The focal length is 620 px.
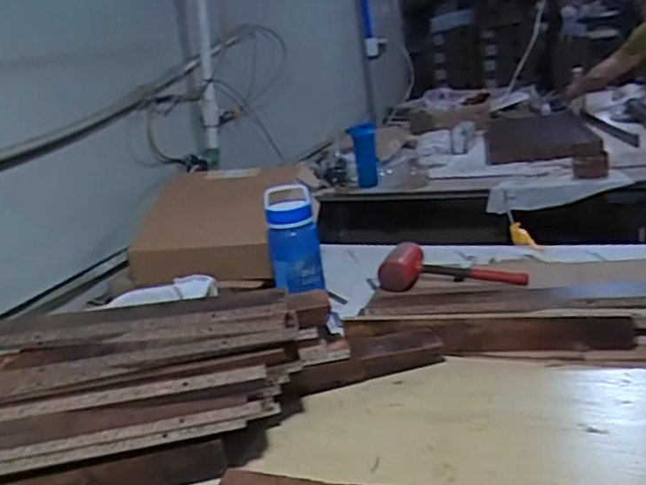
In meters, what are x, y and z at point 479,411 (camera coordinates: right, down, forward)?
(0.226, 0.244, 0.913)

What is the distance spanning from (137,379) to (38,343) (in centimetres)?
17.2

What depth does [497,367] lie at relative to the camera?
103.8 cm

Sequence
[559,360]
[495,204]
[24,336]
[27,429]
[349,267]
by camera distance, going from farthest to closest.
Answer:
[495,204]
[349,267]
[559,360]
[24,336]
[27,429]

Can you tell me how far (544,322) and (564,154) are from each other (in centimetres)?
151.7

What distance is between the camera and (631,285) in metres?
1.069

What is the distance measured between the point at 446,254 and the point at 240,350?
855 millimetres

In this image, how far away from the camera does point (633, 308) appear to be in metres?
1.034

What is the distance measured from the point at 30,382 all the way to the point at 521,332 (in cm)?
77.2

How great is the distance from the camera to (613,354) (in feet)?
3.382

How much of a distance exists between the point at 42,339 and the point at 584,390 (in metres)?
0.797

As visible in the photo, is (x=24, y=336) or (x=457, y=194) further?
(x=457, y=194)

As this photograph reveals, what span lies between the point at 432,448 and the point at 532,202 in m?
1.423

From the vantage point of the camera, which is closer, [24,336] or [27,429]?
[27,429]

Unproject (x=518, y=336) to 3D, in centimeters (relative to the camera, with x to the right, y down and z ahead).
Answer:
(32.7, 15.9, 106.4)

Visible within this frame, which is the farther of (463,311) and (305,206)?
(305,206)

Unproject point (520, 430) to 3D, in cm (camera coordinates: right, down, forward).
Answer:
(26.5, 25.3, 85.1)

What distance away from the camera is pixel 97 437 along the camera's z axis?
80.3 cm

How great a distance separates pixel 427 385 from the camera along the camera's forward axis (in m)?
1.016

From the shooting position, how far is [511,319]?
1072mm

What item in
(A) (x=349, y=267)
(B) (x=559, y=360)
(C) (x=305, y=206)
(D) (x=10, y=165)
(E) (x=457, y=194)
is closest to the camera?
(B) (x=559, y=360)

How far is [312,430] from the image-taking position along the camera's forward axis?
92.9 cm

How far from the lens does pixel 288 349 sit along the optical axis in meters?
0.911
